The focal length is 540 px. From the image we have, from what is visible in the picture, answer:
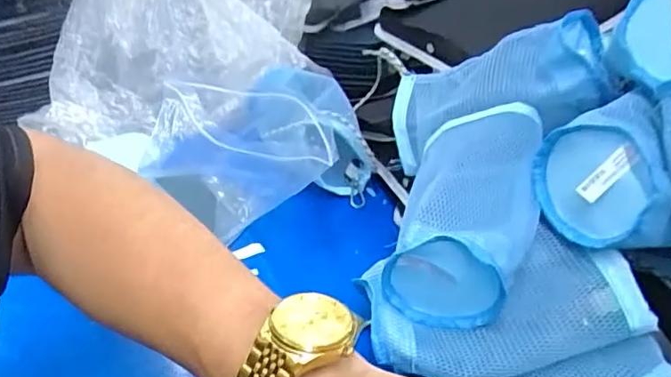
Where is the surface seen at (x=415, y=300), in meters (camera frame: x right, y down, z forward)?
(0.064, 0.093, 0.452)

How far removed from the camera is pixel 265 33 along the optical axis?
0.839 m

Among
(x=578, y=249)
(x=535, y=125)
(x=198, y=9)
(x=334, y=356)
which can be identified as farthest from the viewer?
(x=198, y=9)

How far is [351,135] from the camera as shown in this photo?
65.1 cm

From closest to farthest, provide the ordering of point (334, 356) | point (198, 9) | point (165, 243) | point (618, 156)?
point (334, 356) → point (165, 243) → point (618, 156) → point (198, 9)

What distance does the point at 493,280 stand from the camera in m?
0.419

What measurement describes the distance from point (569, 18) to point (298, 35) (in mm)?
494

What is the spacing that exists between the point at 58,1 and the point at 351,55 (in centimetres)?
48.4

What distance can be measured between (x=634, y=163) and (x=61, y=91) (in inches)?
29.04

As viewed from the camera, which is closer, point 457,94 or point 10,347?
point 10,347

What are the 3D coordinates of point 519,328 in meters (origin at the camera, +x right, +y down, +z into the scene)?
(0.143, 0.111, 0.438)

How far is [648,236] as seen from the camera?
16.12 inches

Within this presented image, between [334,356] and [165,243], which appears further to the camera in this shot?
[165,243]

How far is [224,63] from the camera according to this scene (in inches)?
32.02

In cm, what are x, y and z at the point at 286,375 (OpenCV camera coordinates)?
(-2.0, 7.8, 21.9)

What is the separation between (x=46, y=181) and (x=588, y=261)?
384 millimetres

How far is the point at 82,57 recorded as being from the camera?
801 mm

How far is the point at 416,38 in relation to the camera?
2.490 ft

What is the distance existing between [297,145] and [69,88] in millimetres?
391

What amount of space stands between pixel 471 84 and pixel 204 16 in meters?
0.411

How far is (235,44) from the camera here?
0.817 meters

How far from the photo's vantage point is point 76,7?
2.657ft
